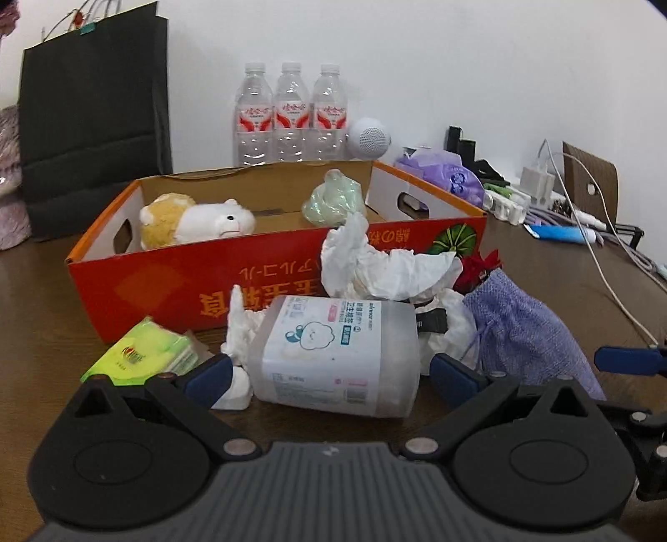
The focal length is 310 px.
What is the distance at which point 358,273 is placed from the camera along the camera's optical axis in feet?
0.595

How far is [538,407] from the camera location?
0.216 feet

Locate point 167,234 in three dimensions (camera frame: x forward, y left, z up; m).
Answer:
(0.262, 0.156, 0.042)

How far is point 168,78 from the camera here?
1.264 ft

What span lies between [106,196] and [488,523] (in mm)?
500

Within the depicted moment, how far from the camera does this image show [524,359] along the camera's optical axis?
14.4 centimetres

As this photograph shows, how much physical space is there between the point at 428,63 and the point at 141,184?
0.580 metres

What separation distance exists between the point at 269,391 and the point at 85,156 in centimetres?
42.7

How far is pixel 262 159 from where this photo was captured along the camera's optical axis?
1.560ft

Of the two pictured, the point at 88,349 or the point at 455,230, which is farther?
the point at 455,230

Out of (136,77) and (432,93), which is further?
(432,93)

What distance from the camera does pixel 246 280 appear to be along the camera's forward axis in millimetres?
192

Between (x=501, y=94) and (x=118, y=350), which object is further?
(x=501, y=94)

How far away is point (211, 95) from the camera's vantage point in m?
0.430

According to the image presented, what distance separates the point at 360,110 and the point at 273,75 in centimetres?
18.0

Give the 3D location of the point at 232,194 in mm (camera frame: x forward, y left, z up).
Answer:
(375, 129, 108)

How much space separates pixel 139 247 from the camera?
29.1 cm
